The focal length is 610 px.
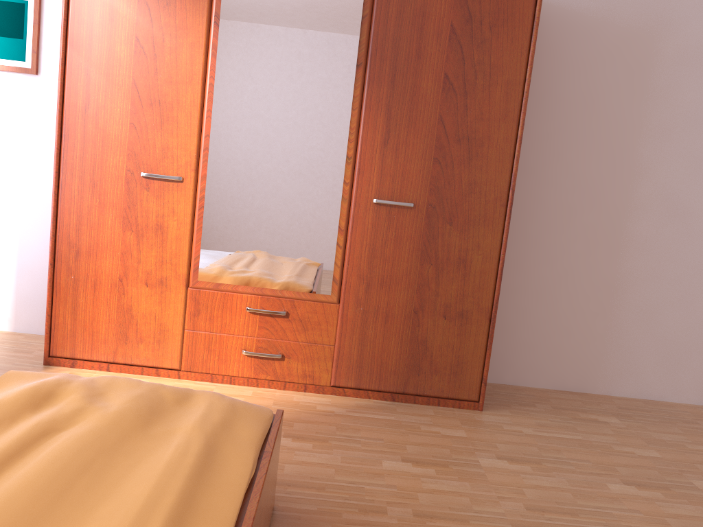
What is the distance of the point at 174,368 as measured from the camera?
9.10ft

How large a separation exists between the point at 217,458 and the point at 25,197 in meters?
2.36

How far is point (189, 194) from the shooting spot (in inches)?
105

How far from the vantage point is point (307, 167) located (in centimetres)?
266

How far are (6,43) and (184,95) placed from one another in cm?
113

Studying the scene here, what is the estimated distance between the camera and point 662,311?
10.6ft

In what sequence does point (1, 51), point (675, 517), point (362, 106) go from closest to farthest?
point (675, 517) < point (362, 106) < point (1, 51)

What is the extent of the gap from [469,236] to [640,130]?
1.18 meters

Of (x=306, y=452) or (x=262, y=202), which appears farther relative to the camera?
(x=262, y=202)

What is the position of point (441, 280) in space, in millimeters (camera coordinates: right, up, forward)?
(403, -76, 2736)

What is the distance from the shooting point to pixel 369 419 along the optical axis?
255 cm

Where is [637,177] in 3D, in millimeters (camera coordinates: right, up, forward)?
(1478, 445, 3148)

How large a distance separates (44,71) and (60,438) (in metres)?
2.35

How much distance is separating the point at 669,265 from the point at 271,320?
6.89 ft

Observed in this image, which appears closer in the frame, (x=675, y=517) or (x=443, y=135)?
(x=675, y=517)

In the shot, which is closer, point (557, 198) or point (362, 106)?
point (362, 106)

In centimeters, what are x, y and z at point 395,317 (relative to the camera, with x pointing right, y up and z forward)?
(20, -24, 275)

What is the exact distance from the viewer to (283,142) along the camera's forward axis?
8.68 ft

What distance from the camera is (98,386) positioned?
1.64m

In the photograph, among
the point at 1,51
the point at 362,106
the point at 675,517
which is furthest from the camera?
the point at 1,51

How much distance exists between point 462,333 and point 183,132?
1522 mm

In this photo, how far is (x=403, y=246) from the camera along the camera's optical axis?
107 inches

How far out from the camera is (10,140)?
308 centimetres
